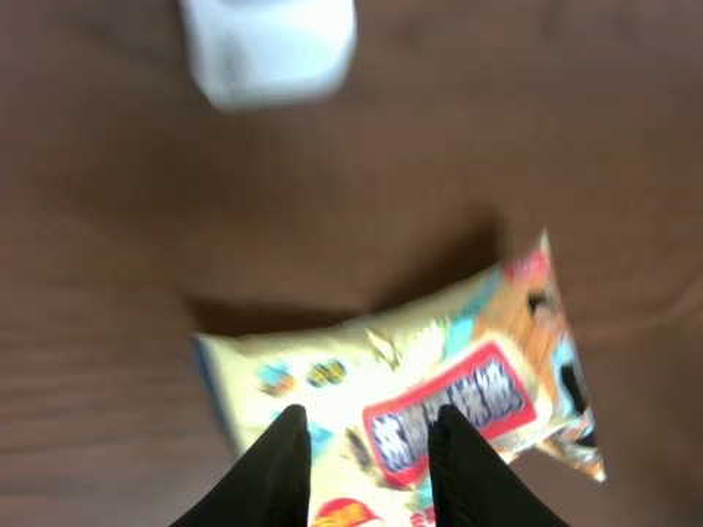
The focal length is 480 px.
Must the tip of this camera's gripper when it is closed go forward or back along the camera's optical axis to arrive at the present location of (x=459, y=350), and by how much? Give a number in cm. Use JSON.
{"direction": "forward", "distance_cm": 13.9}

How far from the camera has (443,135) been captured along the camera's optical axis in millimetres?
323

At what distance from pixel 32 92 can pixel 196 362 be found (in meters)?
0.164

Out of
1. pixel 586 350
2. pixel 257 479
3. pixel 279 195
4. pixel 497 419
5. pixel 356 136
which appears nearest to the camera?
pixel 257 479

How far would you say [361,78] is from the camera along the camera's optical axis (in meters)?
0.312

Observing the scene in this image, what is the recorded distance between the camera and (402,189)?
0.305 m

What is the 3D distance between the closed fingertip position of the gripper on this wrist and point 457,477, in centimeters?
2.9

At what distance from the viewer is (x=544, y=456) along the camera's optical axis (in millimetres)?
299

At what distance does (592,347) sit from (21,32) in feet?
1.294

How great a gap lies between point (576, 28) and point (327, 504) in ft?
1.310

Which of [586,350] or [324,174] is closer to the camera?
[324,174]

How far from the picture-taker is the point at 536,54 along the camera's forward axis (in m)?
0.364

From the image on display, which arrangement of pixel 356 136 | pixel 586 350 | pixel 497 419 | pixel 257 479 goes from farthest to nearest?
pixel 586 350 > pixel 356 136 > pixel 497 419 > pixel 257 479

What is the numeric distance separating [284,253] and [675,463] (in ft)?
1.025

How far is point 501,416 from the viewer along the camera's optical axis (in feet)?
0.746

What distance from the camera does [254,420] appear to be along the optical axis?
0.723 feet

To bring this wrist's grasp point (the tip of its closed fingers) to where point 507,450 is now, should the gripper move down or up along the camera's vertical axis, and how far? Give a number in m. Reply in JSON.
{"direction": "down", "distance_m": 0.055}

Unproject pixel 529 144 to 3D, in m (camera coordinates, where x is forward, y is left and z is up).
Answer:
(0.344, -0.131, 0.088)

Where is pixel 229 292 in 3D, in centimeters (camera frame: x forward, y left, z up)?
(26.1, 6.6, -1.5)

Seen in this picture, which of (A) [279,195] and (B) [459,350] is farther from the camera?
(A) [279,195]

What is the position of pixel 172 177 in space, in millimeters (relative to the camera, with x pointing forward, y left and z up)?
(263, 98, 47)

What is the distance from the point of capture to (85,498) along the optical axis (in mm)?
223

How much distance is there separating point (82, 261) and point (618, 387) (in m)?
0.346

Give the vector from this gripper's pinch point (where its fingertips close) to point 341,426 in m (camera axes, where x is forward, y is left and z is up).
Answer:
(0.132, 0.007, -0.044)

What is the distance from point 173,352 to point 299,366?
0.232 ft

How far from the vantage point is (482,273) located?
31.0 centimetres
